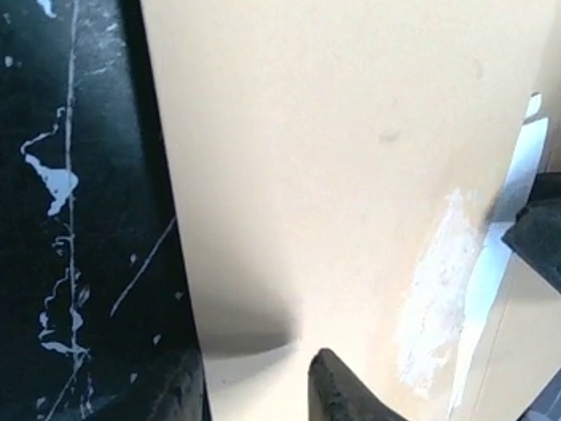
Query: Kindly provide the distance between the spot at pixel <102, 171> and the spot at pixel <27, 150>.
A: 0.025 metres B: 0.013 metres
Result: B: 0.013 metres
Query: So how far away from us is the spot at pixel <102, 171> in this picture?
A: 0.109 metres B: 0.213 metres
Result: A: 0.109 metres
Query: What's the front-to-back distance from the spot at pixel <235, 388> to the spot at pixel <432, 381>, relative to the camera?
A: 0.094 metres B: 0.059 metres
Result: B: 0.059 metres
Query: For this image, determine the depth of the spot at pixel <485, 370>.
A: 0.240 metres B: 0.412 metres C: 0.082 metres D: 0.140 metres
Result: A: 0.240 metres
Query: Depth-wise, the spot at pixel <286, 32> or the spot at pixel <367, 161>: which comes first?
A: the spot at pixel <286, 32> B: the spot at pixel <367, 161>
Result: A: the spot at pixel <286, 32>
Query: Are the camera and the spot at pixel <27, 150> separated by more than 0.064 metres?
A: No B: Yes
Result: B: Yes
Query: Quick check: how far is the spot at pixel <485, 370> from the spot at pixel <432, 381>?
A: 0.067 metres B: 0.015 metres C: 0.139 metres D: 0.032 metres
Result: D: 0.032 metres
